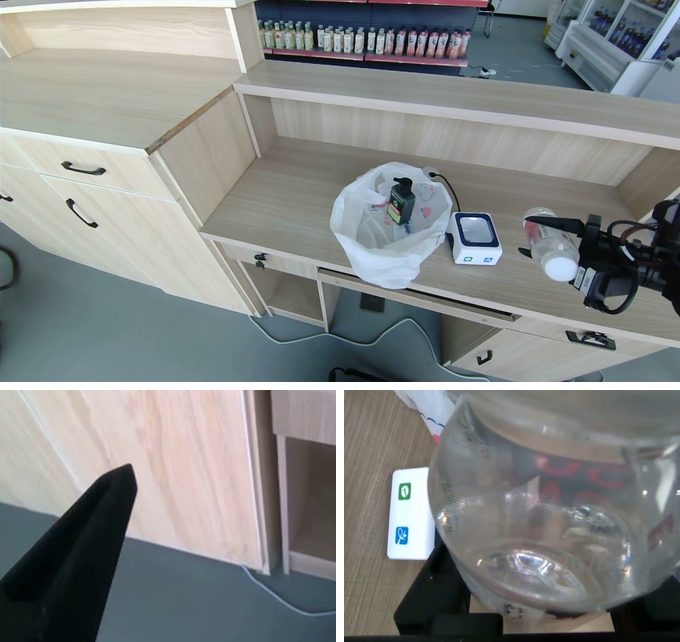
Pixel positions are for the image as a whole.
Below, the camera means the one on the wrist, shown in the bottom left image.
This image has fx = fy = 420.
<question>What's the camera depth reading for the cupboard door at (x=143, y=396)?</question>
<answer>~674 mm</answer>
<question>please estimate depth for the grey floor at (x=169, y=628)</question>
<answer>~1109 mm</answer>
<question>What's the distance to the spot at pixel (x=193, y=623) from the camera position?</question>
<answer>~1099 mm</answer>
